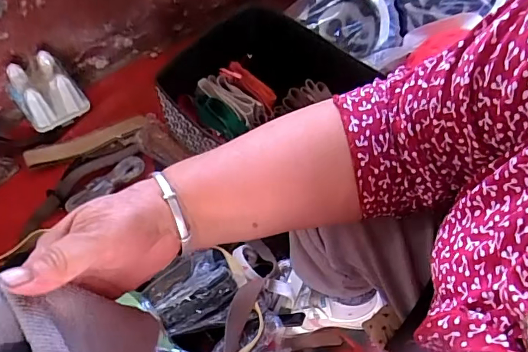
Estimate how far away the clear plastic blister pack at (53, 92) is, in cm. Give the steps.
Edges: (14, 62), (61, 127)
Physical span ≈ 16.8 cm
Span in pixels = √((61 − 14)² + (127 − 62)²) = 80 px
Focal length ≈ 450 px
Distance = focal length × physical span ÷ span in pixels = 450 × 16.8 ÷ 80 = 94.5 cm
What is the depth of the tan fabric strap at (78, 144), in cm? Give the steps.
Edges: (24, 162), (147, 123)
Physical span ≈ 27.3 cm
Span in pixels = √((147 − 24)² + (162 − 123)²) = 129 px
Distance = focal length × physical span ÷ span in pixels = 450 × 27.3 ÷ 129 = 95.2 cm
